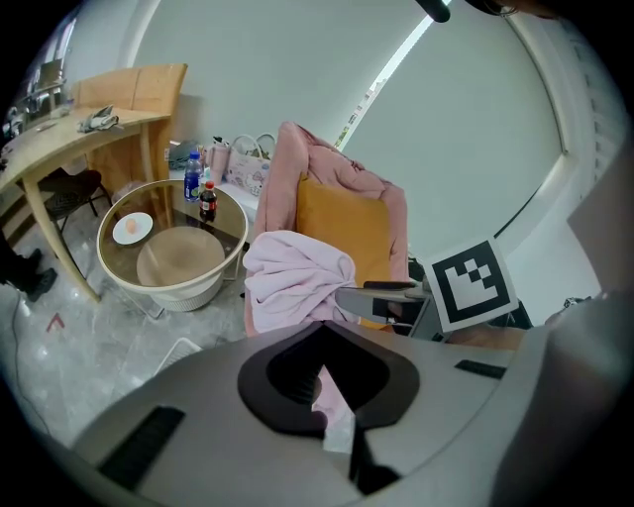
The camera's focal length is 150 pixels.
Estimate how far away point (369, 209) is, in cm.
49.9
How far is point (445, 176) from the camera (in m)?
0.734
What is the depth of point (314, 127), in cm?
69.4
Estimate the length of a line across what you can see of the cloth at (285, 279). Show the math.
True span ≈ 18.6 cm
Edges: (246, 284), (354, 272)
Apparent span = sqrt((354 - 246)^2 + (284 - 272)^2) = 109 px
